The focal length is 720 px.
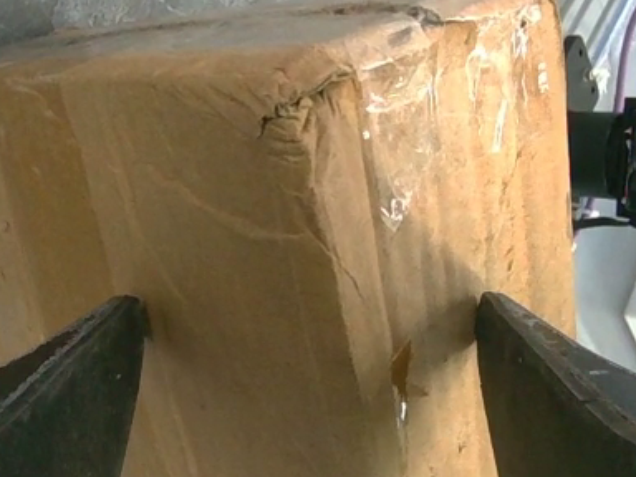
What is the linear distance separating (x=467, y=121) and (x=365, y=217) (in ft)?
0.11

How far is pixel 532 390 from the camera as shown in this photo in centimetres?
10.9

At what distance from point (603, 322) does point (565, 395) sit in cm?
64.3

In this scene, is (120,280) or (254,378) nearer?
(254,378)

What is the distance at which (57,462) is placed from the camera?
99 mm

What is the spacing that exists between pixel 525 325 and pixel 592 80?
0.52 meters

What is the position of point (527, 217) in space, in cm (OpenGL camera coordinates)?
(4.5, 0.5, -15.5)

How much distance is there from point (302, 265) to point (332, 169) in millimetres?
16

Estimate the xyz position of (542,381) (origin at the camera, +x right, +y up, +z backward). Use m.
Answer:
(0.032, -0.021, -0.104)

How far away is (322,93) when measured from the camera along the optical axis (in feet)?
0.33

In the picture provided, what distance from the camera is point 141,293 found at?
5.77 inches

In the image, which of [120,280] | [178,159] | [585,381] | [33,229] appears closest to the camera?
[585,381]

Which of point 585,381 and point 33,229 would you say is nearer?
point 585,381

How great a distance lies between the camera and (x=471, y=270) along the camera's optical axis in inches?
5.50

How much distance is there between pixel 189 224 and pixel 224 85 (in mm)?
29

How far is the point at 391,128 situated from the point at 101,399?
2.54 inches

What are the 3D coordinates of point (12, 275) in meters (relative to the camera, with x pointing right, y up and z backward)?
(-0.086, -0.010, -0.201)

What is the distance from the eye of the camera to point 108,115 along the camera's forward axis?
130 millimetres

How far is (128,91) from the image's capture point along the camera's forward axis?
0.12m

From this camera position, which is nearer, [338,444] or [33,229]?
[338,444]

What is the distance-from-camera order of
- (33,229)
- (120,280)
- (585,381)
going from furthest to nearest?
(33,229), (120,280), (585,381)

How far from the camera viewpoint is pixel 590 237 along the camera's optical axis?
25.21 inches

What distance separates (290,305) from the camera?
11.5 cm
